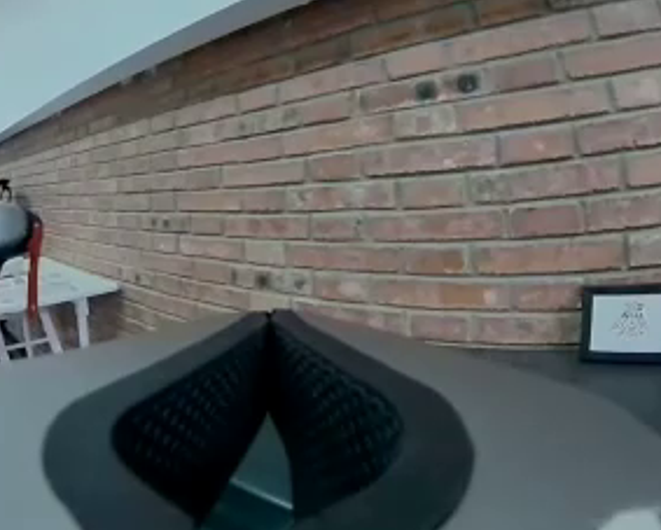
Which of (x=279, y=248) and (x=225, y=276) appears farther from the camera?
(x=225, y=276)

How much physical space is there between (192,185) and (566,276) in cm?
81.4

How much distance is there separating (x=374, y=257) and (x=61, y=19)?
138.2cm

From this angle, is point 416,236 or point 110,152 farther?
point 110,152

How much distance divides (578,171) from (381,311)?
0.403 meters

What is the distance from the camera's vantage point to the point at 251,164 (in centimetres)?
74.5

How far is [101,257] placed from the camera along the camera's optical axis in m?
1.123

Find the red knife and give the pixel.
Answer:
[33,269]

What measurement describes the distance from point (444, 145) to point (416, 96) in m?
0.098

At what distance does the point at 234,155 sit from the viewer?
2.493 feet

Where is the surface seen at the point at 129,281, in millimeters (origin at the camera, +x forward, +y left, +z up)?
(1053, 634, -85)

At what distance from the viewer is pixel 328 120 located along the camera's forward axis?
2.098ft

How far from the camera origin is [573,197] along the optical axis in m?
0.495

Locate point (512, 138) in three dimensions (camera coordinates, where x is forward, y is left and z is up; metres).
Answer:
(0.512, -0.293, 0.179)

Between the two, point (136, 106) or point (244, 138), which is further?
point (136, 106)

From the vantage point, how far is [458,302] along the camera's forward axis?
2.024ft

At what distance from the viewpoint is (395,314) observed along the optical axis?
673 mm

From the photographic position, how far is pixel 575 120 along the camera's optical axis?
1.514 feet
